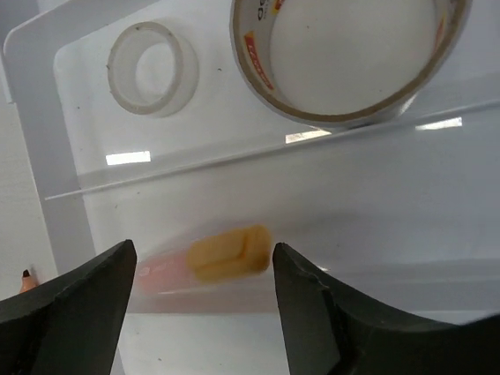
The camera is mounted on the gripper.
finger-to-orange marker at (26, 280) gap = 21.3 cm
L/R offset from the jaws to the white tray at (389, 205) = 9.1 cm right
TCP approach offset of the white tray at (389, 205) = 2.9 cm
